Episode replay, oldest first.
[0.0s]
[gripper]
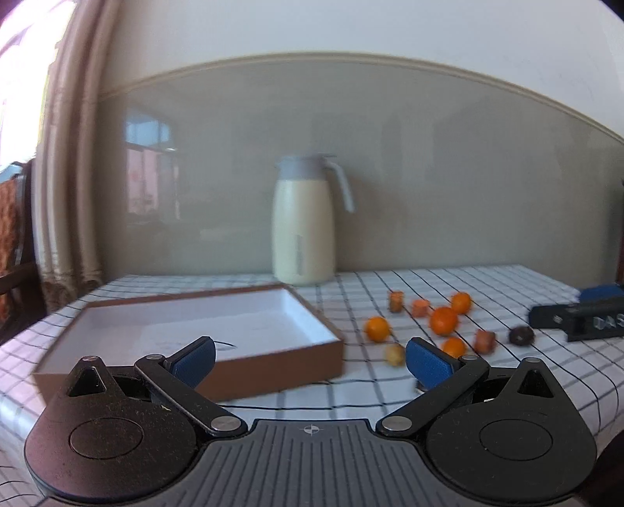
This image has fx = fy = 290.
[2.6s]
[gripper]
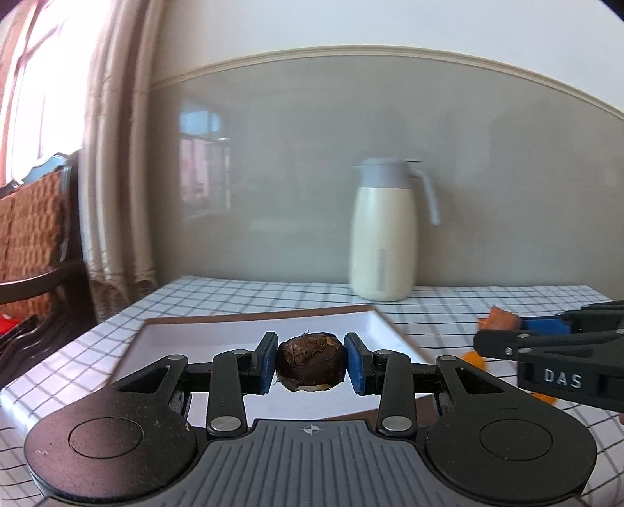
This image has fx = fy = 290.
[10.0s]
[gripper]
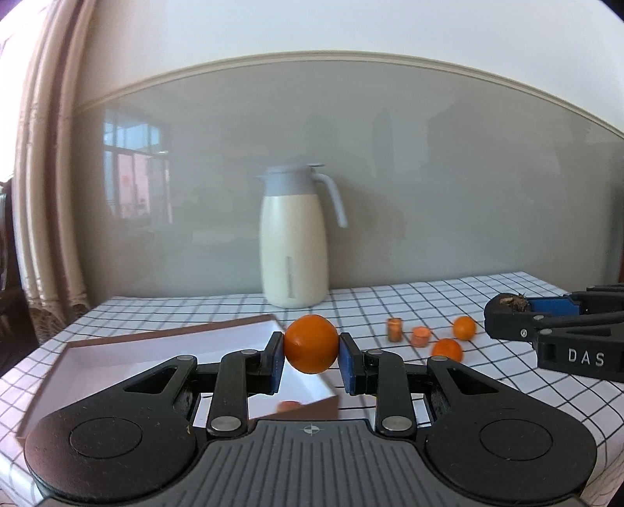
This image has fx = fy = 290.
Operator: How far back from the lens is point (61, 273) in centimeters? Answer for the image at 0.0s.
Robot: 55.3 cm
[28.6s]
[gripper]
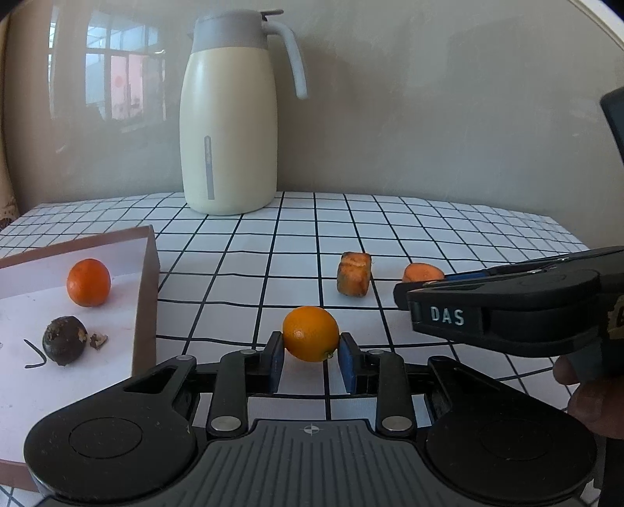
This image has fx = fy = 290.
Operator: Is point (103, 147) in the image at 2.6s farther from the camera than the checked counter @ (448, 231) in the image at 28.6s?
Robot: yes
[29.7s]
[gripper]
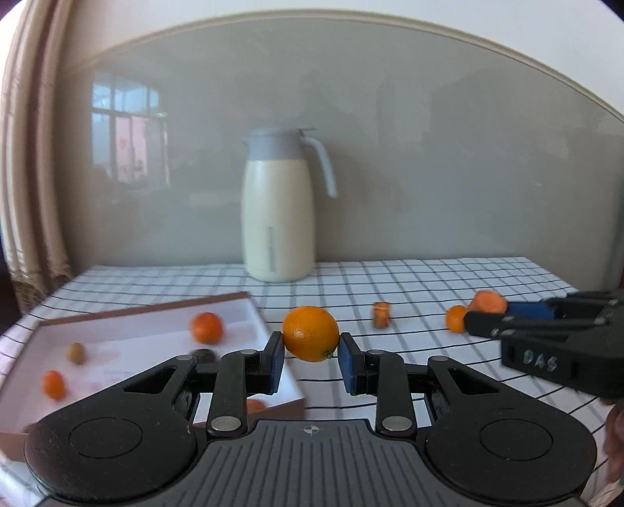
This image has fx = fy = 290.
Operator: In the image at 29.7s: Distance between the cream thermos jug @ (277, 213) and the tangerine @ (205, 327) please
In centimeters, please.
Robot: 23.2 cm
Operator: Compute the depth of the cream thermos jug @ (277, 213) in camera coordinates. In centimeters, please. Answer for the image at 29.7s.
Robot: 47.9 cm
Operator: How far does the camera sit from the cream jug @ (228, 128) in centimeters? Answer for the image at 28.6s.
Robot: 30.1 cm
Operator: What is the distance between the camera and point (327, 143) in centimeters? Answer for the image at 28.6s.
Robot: 42.6 cm
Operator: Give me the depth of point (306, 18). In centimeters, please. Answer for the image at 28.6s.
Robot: 31.5 cm
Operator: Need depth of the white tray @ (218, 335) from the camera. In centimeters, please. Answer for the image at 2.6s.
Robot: 38.2 cm
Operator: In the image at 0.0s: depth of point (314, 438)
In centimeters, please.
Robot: 5.6 cm
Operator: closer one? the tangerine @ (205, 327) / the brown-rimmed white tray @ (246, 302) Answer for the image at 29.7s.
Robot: the tangerine
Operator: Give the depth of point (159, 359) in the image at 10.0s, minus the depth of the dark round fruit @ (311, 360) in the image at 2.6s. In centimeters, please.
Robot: 24.3 cm
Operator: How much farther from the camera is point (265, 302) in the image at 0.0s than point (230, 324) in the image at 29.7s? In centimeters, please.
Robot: 7.4 cm
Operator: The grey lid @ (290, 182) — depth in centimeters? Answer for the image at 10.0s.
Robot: 51.7 cm
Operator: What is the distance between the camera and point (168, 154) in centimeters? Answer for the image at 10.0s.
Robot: 59.5 cm
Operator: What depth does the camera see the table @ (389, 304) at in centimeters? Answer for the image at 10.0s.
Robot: 55.6 cm
